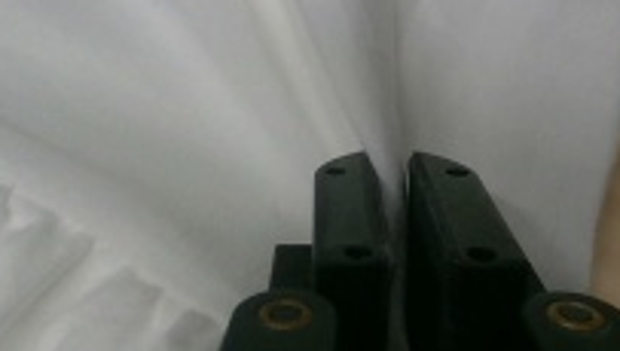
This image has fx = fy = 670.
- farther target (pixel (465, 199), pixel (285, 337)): pixel (465, 199)
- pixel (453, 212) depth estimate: 0.09 m
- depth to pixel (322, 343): 0.07 m
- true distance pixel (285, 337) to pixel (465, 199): 0.03 m
